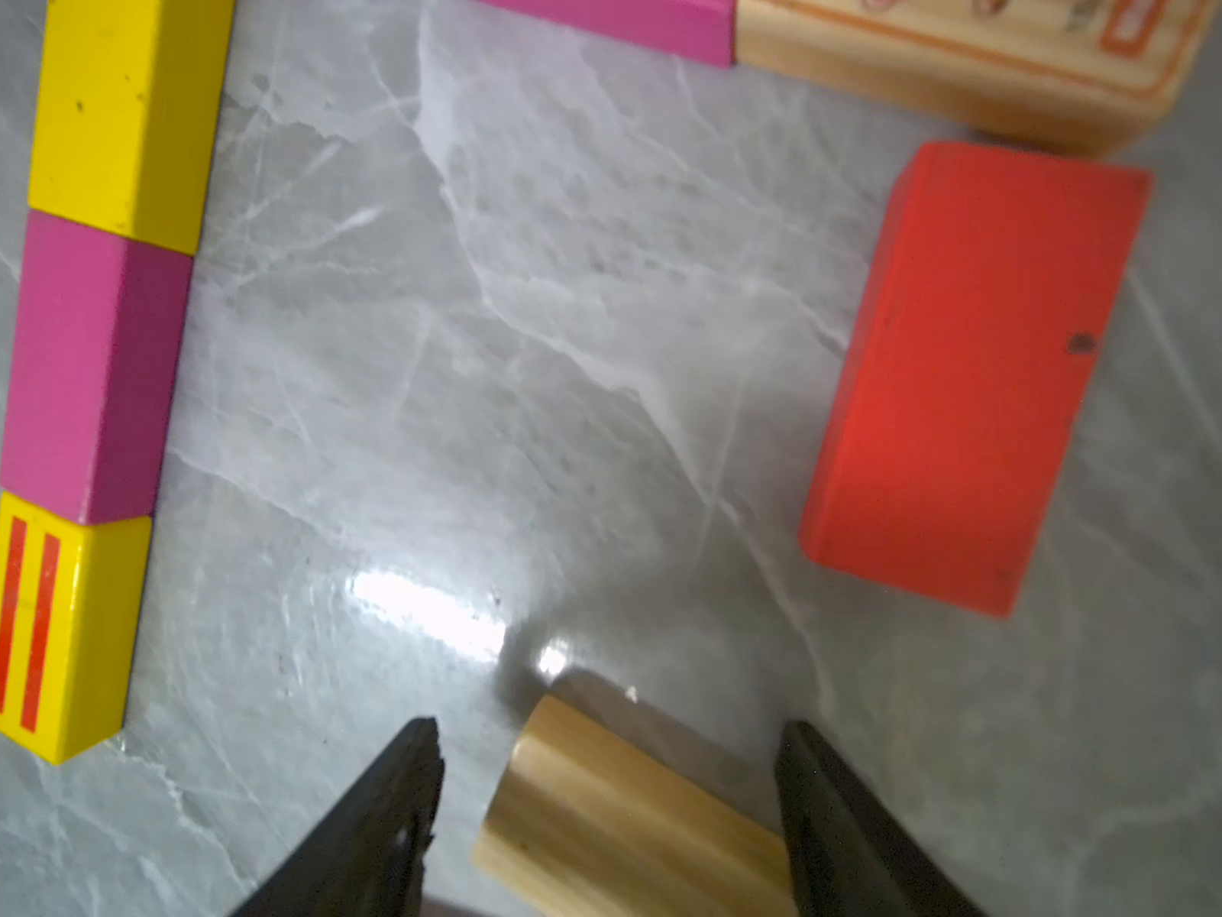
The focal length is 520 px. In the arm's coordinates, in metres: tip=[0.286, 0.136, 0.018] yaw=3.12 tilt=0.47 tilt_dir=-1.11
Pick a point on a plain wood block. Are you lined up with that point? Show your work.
Plain wood block: at (620, 819)
Going straight down, the gripper lands at: (616, 740)
Offset right in the picture ≈ 0.003 m
Offset up in the picture ≈ -0.010 m
Picture right, in the arm's axes = (cos(yaw), sin(yaw)) = (cos(3.12), sin(3.12)) = (-1.000, 0.022)
Picture up, in the arm's axes = (-sin(yaw), cos(yaw)) = (-0.022, -1.000)
Move = offset right * picture right + offset up * picture up = 0.003 * (-1.000, 0.022) + (-0.010) * (-0.022, -1.000) = (-0.003, 0.010) m
New position = tip + move = (0.286, 0.136) + (-0.003, 0.010) = (0.283, 0.146) m
Distance to move = sqrt((-0.003)^2 + 0.010^2) = 0.010 m
Lined up (within 0.02 m)? 0.010 < 0.02, so yes
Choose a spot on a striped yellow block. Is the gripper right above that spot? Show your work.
Striped yellow block: at (64, 628)
Going straight down, the gripper lands at: (616, 740)
Offset right in the picture ≈ -0.128 m
Offset up in the picture ≈ 0.012 m
Picture right, in the arm's axes = (cos(yaw), sin(yaw)) = (cos(3.12), sin(3.12)) = (-1.000, 0.022)
Picture up, in the arm's axes = (-sin(yaw), cos(yaw)) = (-0.022, -1.000)
Move = offset right * picture right + offset up * picture up = -0.128 * (-1.000, 0.022) + 0.012 * (-0.022, -1.000) = (0.128, -0.015) m
New position = tip + move = (0.286, 0.136) + (0.128, -0.015) = (0.414, 0.121) m
Distance to move = sqrt(0.128^2 + (-0.015)^2) = 0.129 m
Lined up (within 0.02 m)? 0.129 >= 0.02, so no
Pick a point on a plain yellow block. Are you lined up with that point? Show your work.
Plain yellow block: at (127, 110)
Going straight down, the gripper lands at: (616, 740)
Offset right in the picture ≈ -0.099 m
Offset up in the picture ≈ 0.115 m
Picture right, in the arm's axes = (cos(yaw), sin(yaw)) = (cos(3.12), sin(3.12)) = (-1.000, 0.022)
Picture up, in the arm's axes = (-sin(yaw), cos(yaw)) = (-0.022, -1.000)
Move = offset right * picture right + offset up * picture up = -0.099 * (-1.000, 0.022) + 0.115 * (-0.022, -1.000) = (0.096, -0.117) m
New position = tip + move = (0.286, 0.136) + (0.096, -0.117) = (0.382, 0.019) m
Distance to move = sqrt(0.096^2 + (-0.117)^2) = 0.151 m
Lined up (within 0.02 m)? 0.151 >= 0.02, so no
